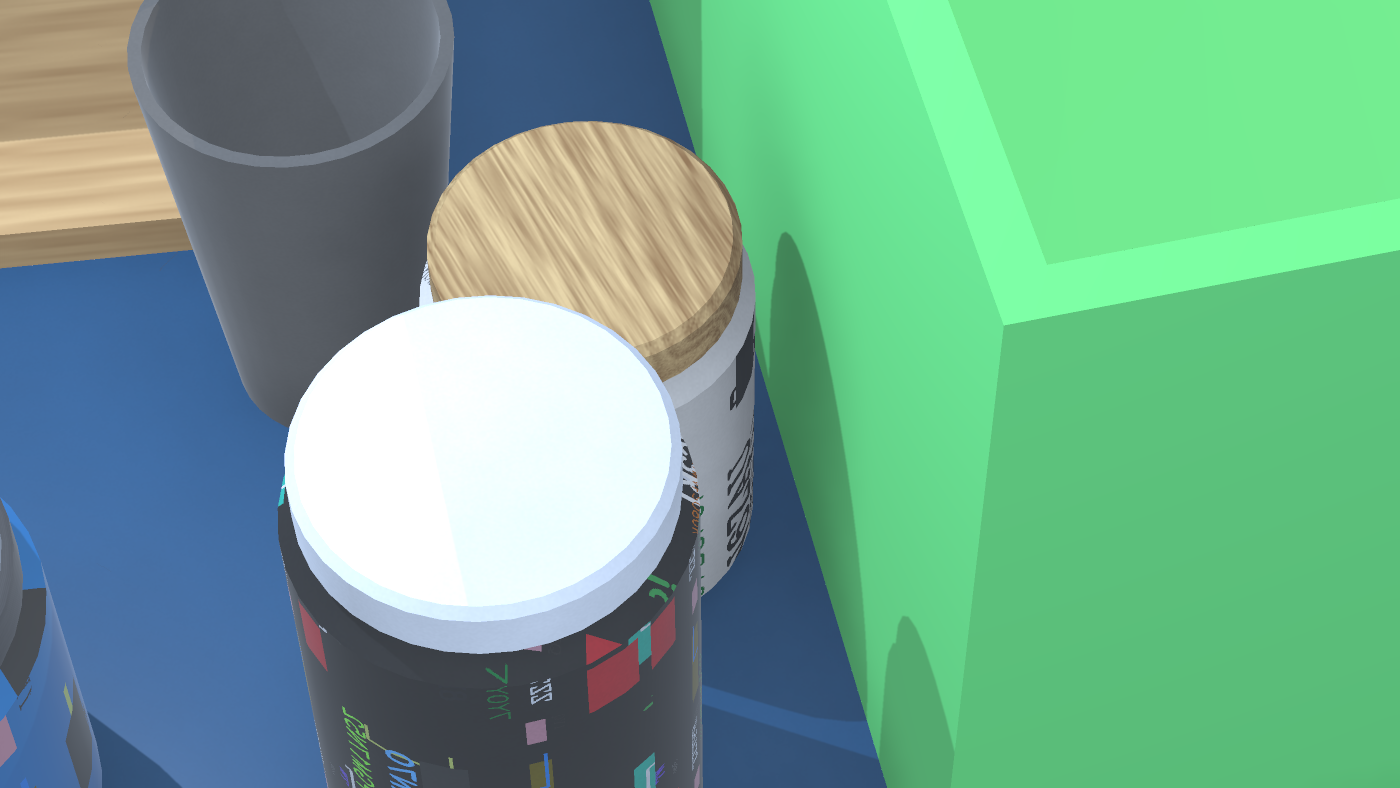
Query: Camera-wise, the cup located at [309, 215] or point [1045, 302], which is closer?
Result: Of the two, the cup located at [309, 215] and point [1045, 302], the one nearest the camera is point [1045, 302].
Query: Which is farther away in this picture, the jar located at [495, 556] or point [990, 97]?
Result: Between the jar located at [495, 556] and point [990, 97], the object deeper in the scene is point [990, 97].
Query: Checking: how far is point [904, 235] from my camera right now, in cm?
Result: Along the camera's viewing axis, point [904, 235] is 60 centimeters out.
